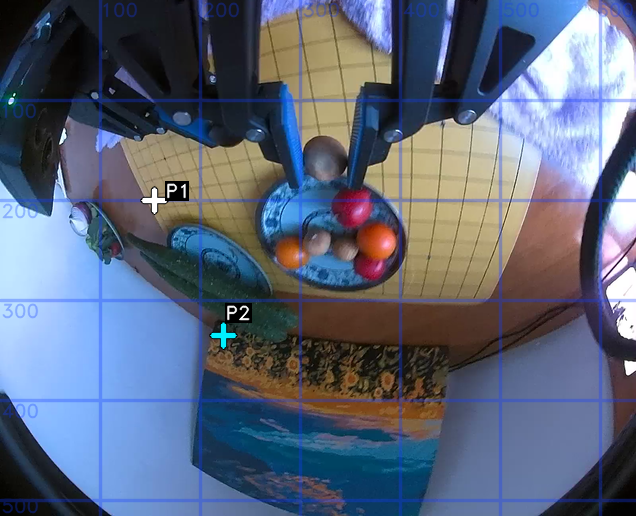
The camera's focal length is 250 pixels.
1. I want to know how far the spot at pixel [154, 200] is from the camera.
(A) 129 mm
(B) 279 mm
B
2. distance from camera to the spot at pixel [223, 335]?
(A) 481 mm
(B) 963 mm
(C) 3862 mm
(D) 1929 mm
A
